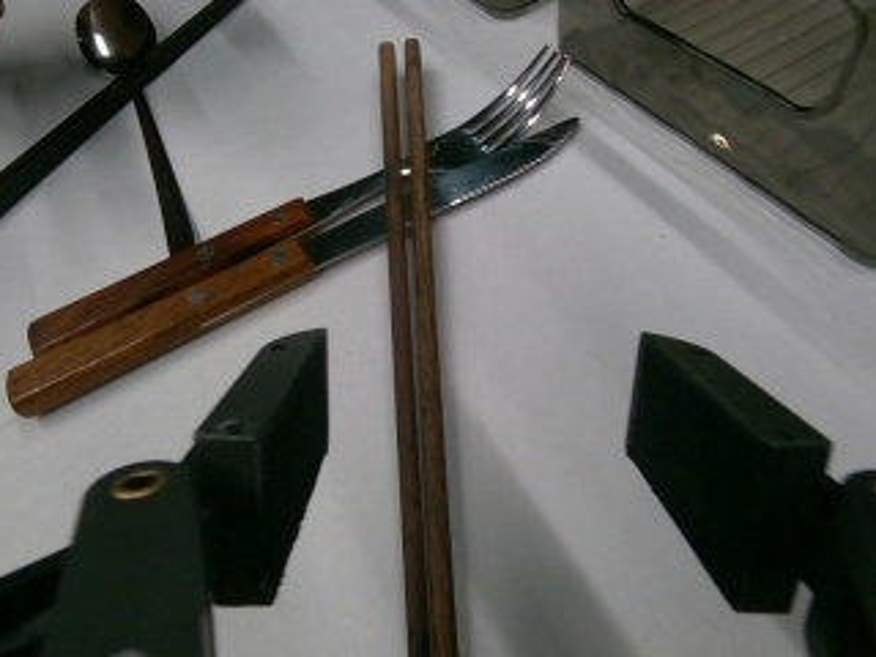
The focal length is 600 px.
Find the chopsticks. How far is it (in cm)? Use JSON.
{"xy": [414, 340], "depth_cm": 17.6}
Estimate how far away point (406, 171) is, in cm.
21.1
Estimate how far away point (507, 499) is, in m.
0.15
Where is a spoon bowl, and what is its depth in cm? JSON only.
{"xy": [113, 34], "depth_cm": 27.4}
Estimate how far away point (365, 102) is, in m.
0.24
